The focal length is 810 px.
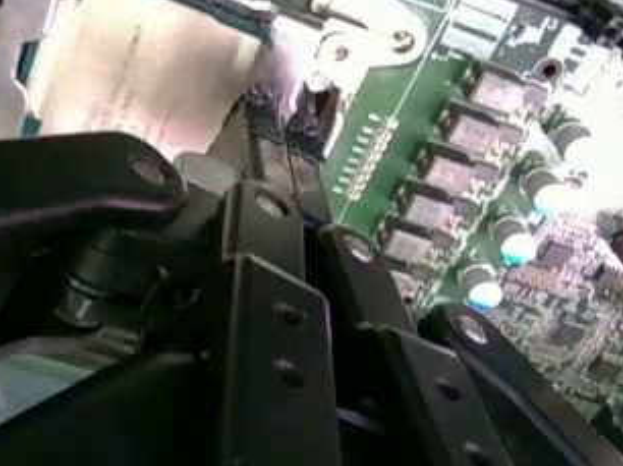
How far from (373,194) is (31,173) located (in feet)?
0.35

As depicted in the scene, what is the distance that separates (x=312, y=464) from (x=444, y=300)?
14.0 cm

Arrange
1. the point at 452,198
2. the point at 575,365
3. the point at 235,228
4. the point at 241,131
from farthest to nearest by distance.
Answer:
1. the point at 575,365
2. the point at 452,198
3. the point at 241,131
4. the point at 235,228

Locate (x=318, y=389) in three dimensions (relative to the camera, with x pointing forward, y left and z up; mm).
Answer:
(83, -1, -16)

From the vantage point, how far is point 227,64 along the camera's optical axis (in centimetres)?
16.0

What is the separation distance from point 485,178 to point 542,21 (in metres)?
0.04

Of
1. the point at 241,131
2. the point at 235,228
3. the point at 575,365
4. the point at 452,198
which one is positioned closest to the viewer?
the point at 235,228

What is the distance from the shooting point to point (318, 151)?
0.15 meters

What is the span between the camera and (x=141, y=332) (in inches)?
4.31

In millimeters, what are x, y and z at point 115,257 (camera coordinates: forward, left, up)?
(103, 26, -3)

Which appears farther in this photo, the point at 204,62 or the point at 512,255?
the point at 512,255

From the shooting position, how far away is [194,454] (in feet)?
0.24

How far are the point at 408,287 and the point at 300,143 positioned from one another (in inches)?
2.52

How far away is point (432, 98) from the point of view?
17.7cm

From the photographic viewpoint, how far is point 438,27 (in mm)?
168

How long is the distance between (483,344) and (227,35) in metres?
0.08

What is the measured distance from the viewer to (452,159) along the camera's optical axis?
0.18 metres

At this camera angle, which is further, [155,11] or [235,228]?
[155,11]

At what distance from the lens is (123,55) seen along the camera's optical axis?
15.7 centimetres

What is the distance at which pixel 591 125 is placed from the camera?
0.603ft

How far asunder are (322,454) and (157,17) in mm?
104

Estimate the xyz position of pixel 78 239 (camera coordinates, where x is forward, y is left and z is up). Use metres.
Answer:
(0.102, 0.030, -0.001)

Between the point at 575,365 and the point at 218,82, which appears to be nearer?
the point at 218,82
